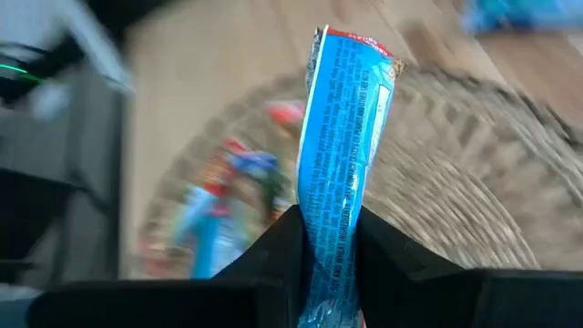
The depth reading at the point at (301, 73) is 10.9 inches.
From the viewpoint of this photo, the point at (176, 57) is 14.5 inches away.
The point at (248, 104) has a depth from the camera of 11.4 inches.
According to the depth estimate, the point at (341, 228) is 3.4 inches from the camera.
